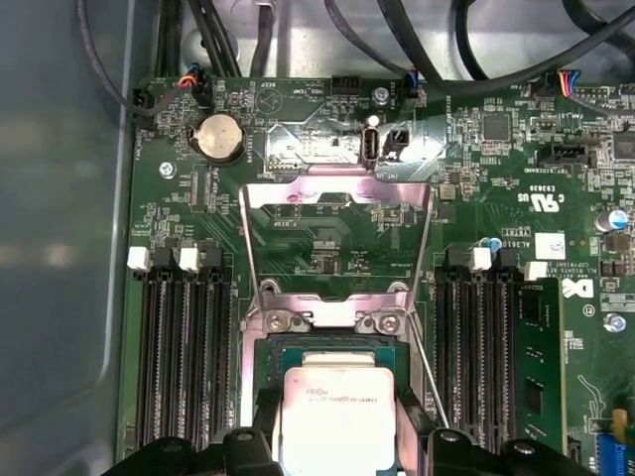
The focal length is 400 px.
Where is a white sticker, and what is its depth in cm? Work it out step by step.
Location: (550, 245)
Edges: (535, 246), (565, 246)
Span in the image = 565 - 535 = 30 px
Actual span ≈ 1.3 cm
Distance = focal length × actual span / span in the image = 400 × 1.3 / 30 = 17.3 cm
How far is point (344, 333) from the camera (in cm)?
16.4
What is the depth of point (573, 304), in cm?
16.8
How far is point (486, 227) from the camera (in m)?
0.172
